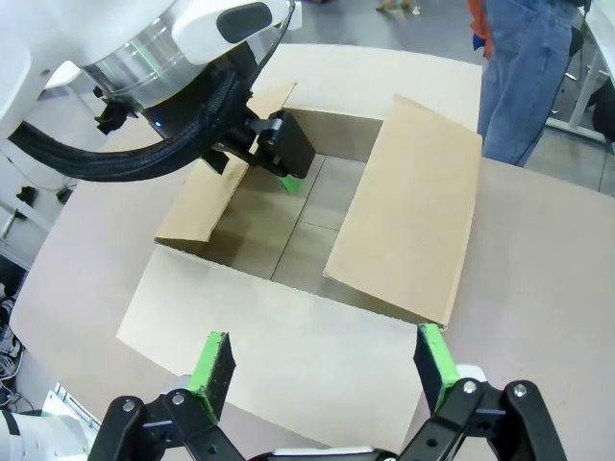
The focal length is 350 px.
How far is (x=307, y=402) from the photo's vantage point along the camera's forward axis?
11.58 inches

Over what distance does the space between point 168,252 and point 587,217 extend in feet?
1.954

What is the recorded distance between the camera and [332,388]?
296 mm

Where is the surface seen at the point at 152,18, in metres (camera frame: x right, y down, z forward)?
(-0.082, -0.117, 0.144)

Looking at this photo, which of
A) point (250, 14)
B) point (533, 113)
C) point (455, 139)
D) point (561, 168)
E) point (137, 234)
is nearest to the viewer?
point (250, 14)

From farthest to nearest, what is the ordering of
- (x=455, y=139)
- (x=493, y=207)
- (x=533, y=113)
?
(x=533, y=113) → (x=493, y=207) → (x=455, y=139)

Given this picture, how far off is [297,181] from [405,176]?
112 mm

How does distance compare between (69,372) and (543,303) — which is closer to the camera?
(543,303)

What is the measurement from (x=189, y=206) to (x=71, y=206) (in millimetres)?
450

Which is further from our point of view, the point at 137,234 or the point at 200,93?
the point at 137,234

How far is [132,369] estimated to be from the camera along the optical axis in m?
0.443

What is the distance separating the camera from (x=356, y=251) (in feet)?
1.018

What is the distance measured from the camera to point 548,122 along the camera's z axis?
1430 mm

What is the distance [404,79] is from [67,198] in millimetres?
2263

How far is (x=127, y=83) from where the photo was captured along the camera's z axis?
0.549ft

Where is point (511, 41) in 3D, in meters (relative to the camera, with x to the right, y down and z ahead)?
(0.549, -0.533, 0.715)

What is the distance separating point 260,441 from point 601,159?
1944 millimetres

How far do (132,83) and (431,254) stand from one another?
11.14 inches

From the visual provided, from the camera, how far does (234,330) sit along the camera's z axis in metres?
0.340

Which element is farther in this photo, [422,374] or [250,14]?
[250,14]

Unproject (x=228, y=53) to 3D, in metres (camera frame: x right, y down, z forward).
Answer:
(-0.050, -0.115, 0.191)

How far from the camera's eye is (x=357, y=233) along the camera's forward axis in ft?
1.039

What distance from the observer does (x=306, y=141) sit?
27.4 cm
